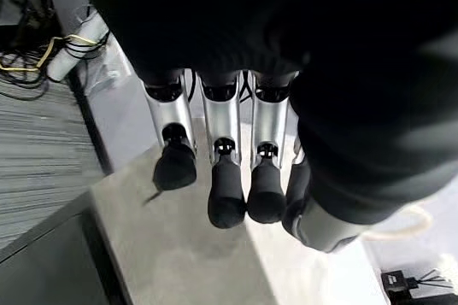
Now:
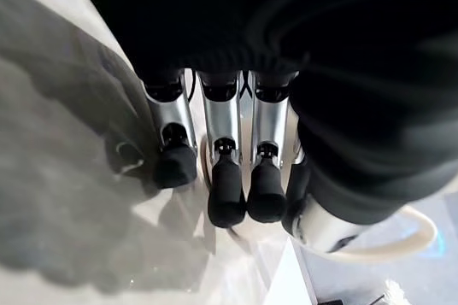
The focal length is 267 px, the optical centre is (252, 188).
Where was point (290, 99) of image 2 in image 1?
on the gripper
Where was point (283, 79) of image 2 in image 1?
on the gripper
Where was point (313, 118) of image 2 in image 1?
on the gripper
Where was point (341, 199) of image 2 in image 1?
on the gripper
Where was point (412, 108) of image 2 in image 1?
on the gripper
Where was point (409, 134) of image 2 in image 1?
on the gripper
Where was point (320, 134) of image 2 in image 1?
on the gripper
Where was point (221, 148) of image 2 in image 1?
on the gripper
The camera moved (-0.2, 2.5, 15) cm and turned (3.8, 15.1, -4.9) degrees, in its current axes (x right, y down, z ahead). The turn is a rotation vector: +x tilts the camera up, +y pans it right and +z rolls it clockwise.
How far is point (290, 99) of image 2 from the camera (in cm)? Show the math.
In image 1: it moves with the camera, so can't triangulate
Estimated depth ≈ 7.5 cm
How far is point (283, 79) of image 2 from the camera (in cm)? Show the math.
In image 1: it moves with the camera, so can't triangulate
Estimated depth ≈ 11.3 cm
